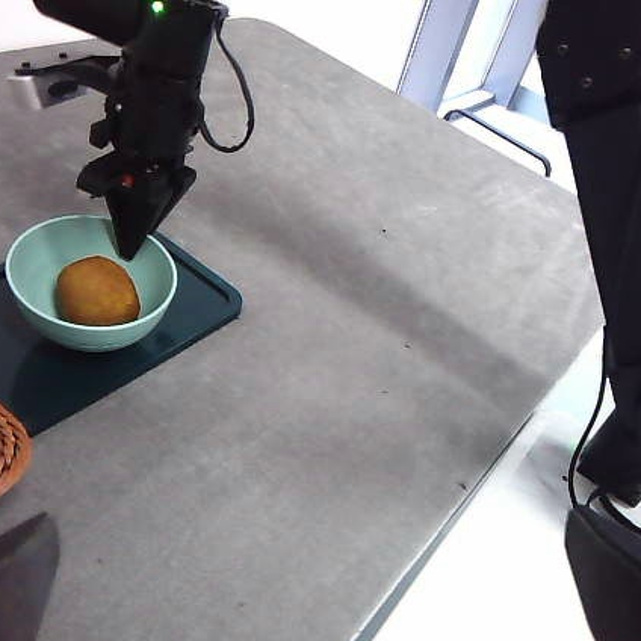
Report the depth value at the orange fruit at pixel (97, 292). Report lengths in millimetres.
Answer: 525
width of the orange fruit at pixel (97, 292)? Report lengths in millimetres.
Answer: 60
